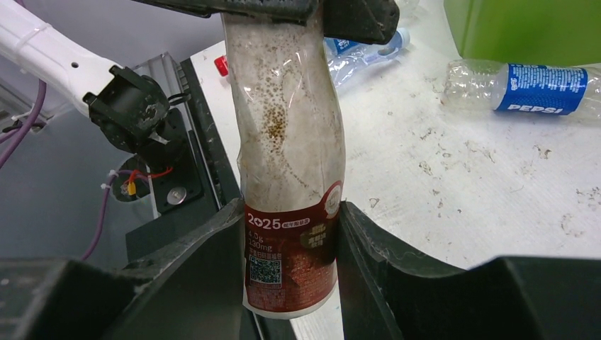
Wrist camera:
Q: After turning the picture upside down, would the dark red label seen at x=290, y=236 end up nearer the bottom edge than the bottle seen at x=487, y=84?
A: No
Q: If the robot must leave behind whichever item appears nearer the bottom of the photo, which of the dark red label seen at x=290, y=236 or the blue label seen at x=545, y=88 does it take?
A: The blue label
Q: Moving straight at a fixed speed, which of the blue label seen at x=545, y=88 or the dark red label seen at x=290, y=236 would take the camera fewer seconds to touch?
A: The dark red label
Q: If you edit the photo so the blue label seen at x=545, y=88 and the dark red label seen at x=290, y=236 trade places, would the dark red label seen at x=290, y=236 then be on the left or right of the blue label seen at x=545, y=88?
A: Right
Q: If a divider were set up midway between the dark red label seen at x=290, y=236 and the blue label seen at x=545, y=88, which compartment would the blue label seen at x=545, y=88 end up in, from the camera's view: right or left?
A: Right
